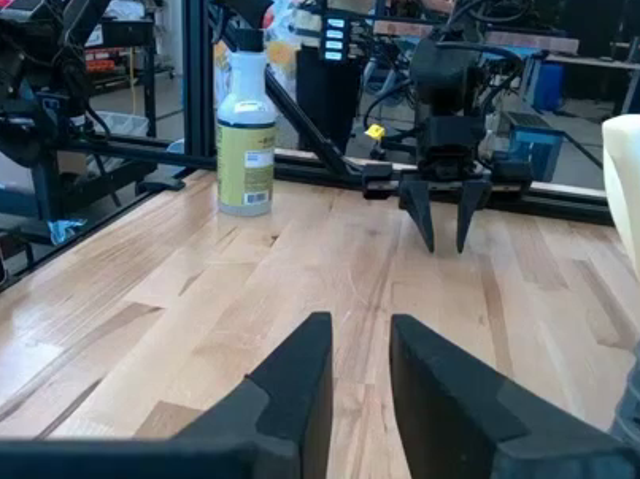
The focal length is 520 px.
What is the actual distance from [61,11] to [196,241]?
370 mm

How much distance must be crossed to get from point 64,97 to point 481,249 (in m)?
0.607

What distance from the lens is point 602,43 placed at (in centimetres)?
410.2

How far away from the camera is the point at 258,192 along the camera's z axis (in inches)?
24.46

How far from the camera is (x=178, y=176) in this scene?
29.58 inches

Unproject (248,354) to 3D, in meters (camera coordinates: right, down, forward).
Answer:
(-0.053, 0.085, 0.380)

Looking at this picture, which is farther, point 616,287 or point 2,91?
point 2,91

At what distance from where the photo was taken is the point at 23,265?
1.612 feet

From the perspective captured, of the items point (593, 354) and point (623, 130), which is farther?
point (593, 354)

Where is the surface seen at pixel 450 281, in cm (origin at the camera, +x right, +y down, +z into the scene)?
(12.9, 4.2, 51.3)

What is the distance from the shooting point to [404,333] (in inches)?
3.71

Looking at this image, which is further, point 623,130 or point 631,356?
point 631,356

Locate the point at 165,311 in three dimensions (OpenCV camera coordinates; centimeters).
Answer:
(-12.7, 5.9, 42.2)

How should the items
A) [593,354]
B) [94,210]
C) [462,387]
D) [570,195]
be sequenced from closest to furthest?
[462,387], [593,354], [570,195], [94,210]

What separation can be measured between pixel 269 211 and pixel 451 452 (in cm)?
58.6

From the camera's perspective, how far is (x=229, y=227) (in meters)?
0.595

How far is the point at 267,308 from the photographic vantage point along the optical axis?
441 millimetres

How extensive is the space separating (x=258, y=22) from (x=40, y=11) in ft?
0.960

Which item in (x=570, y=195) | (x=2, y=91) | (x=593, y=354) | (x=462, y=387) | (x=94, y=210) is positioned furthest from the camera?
(x=94, y=210)

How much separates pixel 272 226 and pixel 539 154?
248.0 cm

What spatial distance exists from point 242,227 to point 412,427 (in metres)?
0.523

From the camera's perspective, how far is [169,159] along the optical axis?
810mm

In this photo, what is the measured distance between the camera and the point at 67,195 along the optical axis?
78.95 inches
